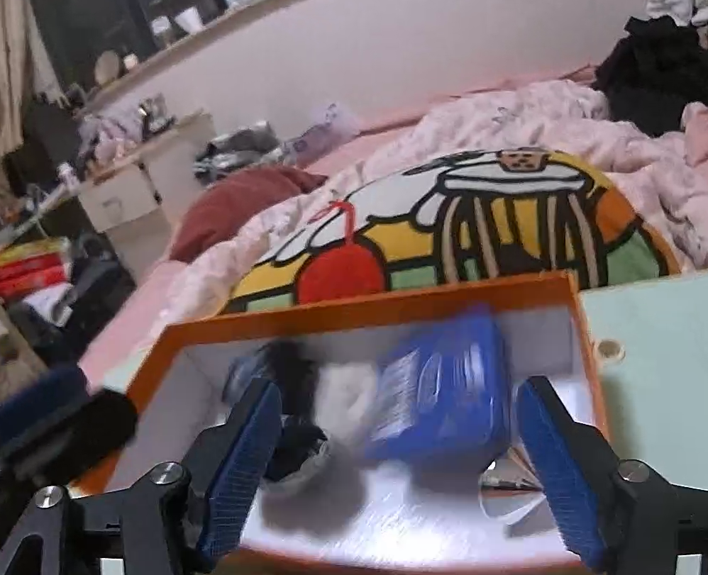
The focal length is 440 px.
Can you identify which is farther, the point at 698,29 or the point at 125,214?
the point at 125,214

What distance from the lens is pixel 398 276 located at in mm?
295

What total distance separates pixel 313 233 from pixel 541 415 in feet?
0.94

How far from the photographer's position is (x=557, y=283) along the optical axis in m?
0.18

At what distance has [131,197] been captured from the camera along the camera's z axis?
4.246 ft

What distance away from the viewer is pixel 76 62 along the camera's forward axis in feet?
5.20

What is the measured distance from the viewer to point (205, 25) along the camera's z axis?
131.1cm

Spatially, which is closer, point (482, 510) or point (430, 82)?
point (482, 510)

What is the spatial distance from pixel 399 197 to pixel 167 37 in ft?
5.25

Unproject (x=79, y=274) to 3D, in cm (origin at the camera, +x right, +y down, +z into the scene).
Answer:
(-111.6, -4.3, 152.1)

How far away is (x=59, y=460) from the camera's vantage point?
0.09 metres

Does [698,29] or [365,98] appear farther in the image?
[365,98]

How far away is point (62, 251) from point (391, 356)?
171.1 centimetres

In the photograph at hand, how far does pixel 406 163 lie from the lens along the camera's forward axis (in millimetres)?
831

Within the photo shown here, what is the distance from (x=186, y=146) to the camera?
4.620 feet

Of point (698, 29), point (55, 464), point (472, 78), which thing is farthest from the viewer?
point (472, 78)

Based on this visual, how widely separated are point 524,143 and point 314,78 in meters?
0.92

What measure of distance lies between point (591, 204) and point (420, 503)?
223 millimetres

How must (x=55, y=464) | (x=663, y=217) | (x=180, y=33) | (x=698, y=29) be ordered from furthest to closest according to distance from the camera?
(x=180, y=33) → (x=698, y=29) → (x=663, y=217) → (x=55, y=464)

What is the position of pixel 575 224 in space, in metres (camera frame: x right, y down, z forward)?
(0.147, -0.042, 0.262)

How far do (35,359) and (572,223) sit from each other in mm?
2004

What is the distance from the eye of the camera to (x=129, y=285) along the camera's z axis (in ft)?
5.30

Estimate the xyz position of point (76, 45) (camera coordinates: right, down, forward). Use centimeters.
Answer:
(-135.8, -111.5, 153.6)
